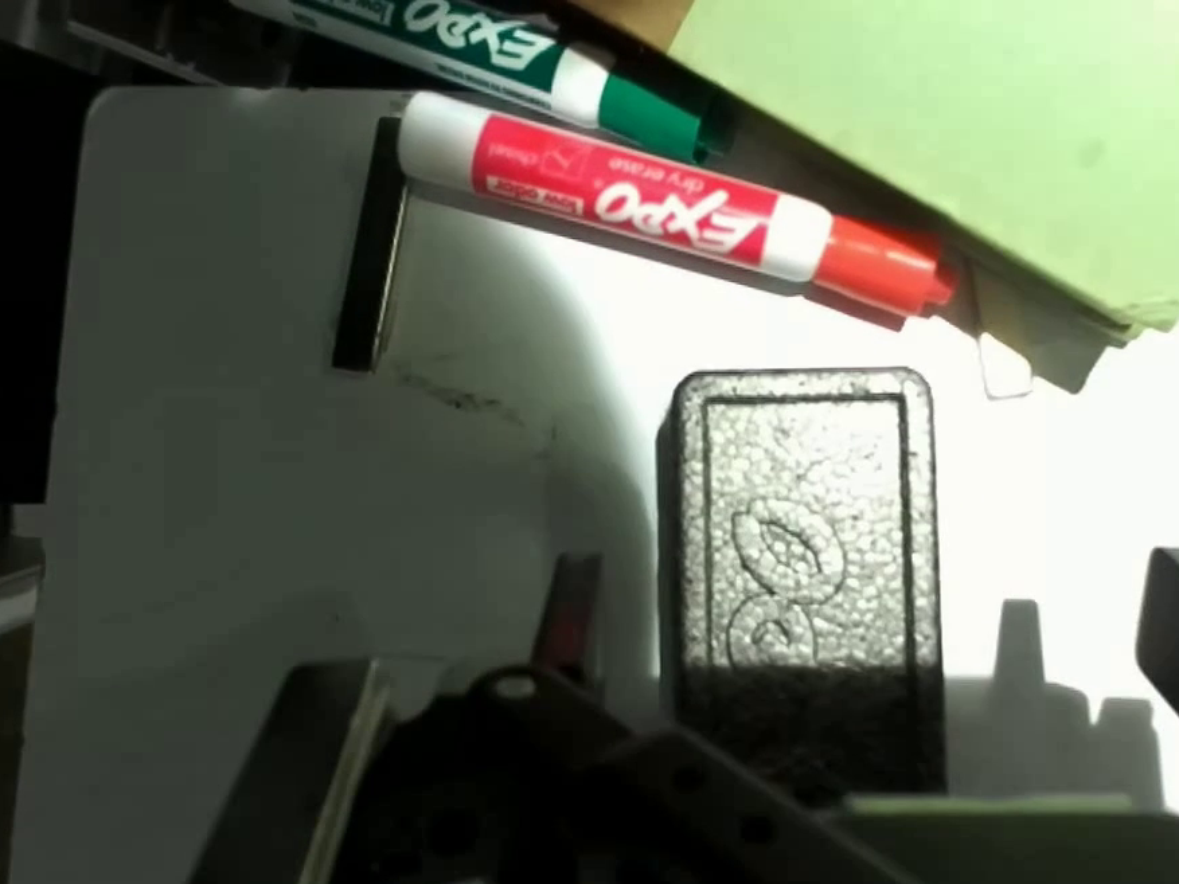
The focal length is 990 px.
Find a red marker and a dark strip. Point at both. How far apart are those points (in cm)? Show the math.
Red marker: pixel (648, 194), depth ≈ 20.3 cm
Dark strip: pixel (373, 255), depth ≈ 22.2 cm
Offset across the image ≈ 6.4 cm
Depth offset = 22.2 − 20.3 = 1.9 cm
Total distance = √(offset across the image² + depth offset²) = √(6.4² + 1.9²) = 6.7 cm
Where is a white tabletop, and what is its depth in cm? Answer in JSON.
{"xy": [203, 472], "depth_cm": 23.1}
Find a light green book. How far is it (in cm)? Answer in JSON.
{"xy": [999, 121], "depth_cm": 17.9}
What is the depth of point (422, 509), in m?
0.227
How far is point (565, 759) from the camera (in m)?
0.095
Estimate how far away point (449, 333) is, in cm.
22.3
